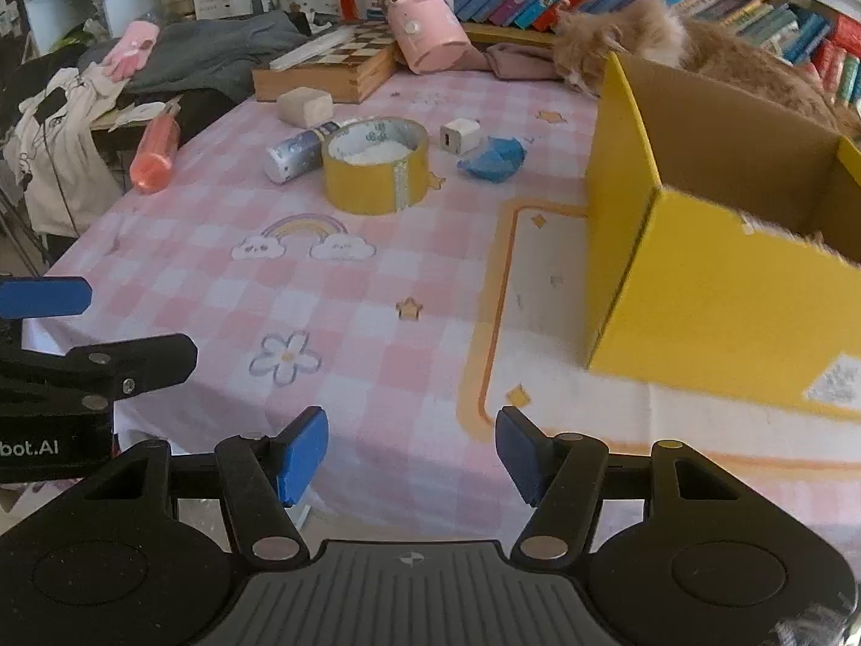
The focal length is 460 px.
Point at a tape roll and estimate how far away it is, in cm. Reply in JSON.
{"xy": [385, 187], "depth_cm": 32.0}
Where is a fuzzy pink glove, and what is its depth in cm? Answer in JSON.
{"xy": [130, 55], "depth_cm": 57.6}
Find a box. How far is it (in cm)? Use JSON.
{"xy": [751, 249], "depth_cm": 14.7}
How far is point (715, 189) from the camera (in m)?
0.326
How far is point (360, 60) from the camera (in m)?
0.471
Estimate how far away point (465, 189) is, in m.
0.356
